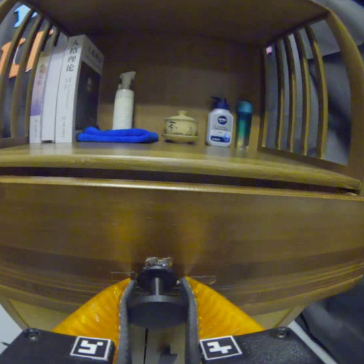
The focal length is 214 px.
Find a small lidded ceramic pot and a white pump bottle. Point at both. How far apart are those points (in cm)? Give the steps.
Small lidded ceramic pot: pixel (180, 126), depth ≈ 42.9 cm
White pump bottle: pixel (220, 124), depth ≈ 46.4 cm
Difference in the image plane ≈ 10.2 cm
Depth difference = 46.4 − 42.9 = 3.5 cm
Total distance = √(difference in the image plane² + depth difference²) = √(10.2² + 3.5²) = 10.8 cm
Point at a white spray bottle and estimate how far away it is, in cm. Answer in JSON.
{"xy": [124, 102], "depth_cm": 43.6}
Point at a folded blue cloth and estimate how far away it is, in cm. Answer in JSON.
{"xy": [117, 135], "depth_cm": 38.0}
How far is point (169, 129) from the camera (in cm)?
44.4
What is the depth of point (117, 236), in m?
0.138
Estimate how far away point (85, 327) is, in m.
0.078
